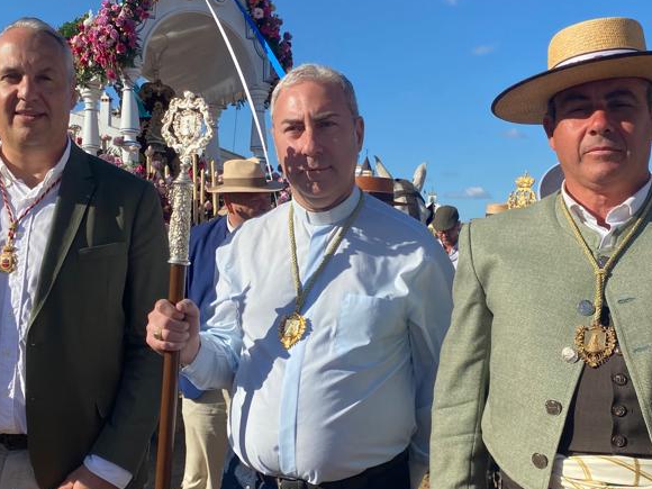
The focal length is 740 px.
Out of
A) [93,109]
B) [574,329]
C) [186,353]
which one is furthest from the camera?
[93,109]

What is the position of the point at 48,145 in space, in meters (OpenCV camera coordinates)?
(-0.86, -0.31, 2.29)

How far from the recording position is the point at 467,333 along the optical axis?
203cm

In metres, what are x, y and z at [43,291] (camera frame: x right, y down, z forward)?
(-0.83, 0.14, 2.15)

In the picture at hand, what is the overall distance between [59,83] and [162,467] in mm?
1191

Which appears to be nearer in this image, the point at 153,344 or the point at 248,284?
the point at 153,344

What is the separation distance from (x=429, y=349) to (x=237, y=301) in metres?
0.66

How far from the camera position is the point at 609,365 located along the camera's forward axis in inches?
70.1

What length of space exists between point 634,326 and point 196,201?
20.4 ft

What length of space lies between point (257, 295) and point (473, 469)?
2.83 ft

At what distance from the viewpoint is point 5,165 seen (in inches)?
92.6

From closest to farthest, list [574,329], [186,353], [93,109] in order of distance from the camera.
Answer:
[574,329]
[186,353]
[93,109]

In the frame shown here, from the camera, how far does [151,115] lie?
10.6m

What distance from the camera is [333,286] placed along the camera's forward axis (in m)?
2.29

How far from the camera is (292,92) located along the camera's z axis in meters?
2.31

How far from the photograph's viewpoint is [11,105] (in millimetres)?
2187

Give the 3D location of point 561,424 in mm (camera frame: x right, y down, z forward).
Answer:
(570, 437, 1783)

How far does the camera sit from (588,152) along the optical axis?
74.5 inches

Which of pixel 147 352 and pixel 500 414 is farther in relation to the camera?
pixel 147 352

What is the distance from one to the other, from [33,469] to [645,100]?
198 centimetres

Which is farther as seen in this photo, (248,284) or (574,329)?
(248,284)

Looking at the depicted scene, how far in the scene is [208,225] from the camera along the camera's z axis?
15.3ft

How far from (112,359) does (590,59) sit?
1.61 m
